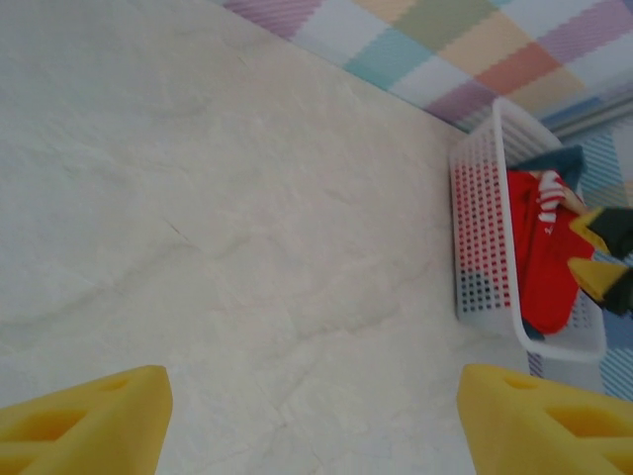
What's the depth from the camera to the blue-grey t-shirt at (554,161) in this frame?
0.639 metres.
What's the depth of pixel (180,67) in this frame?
0.366 metres.
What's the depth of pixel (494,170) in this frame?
0.509 metres.
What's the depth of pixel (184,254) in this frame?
0.330 metres.
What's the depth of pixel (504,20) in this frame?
0.459 metres.
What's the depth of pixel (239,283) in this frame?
0.355 metres.
